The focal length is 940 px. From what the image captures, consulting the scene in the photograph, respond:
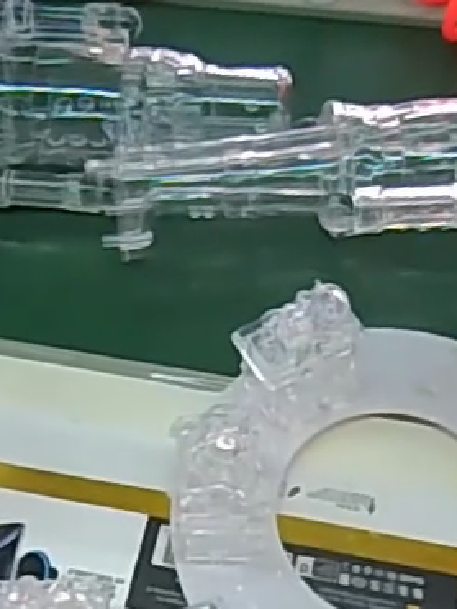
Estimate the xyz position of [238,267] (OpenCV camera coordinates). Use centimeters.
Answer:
(0.6, -2.2, 57.8)

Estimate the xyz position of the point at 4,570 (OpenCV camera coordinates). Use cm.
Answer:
(-10.3, 12.2, 42.2)

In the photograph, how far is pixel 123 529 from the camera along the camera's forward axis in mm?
431

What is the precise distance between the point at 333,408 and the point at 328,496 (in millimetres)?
43

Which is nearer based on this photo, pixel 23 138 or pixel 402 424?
pixel 402 424

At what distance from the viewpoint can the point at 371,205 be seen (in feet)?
1.538

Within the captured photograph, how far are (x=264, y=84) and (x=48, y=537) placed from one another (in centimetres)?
28.1

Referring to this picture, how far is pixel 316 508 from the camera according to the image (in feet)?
1.414

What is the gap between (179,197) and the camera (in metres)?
0.513

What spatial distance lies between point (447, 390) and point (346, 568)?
10.4cm

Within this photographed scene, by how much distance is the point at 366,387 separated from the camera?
46.7cm

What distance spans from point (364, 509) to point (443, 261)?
17.7 cm

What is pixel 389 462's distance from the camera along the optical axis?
1.463 ft

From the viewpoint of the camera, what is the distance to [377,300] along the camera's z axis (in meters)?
0.571

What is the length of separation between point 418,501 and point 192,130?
0.238 m

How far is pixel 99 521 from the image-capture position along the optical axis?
0.434m

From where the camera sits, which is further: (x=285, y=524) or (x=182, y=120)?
(x=182, y=120)

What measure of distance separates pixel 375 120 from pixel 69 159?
0.593 ft

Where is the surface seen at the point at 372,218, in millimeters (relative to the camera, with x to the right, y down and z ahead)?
(71, -42, 470)

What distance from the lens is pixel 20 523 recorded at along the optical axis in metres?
0.434
